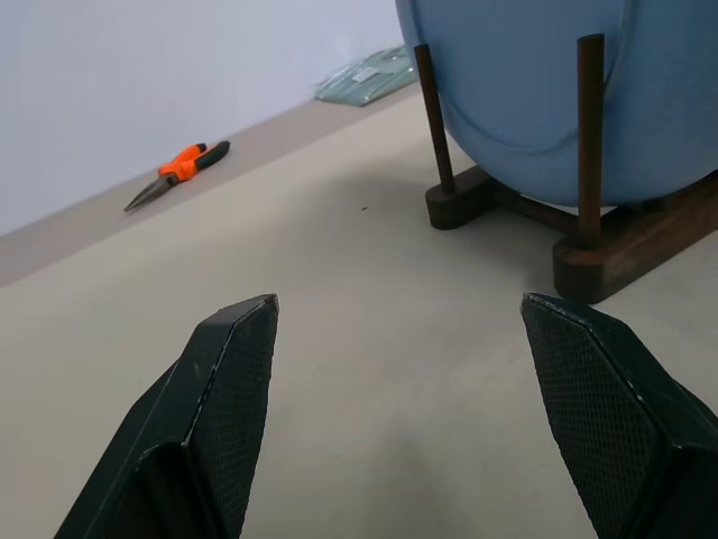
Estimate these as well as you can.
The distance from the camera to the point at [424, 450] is 143 mm.
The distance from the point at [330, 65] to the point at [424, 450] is 647 mm.
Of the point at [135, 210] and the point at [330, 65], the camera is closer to the point at [135, 210].
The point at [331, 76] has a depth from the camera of 671 mm.
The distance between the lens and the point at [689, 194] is 192 mm.
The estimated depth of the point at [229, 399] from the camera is 71 mm.
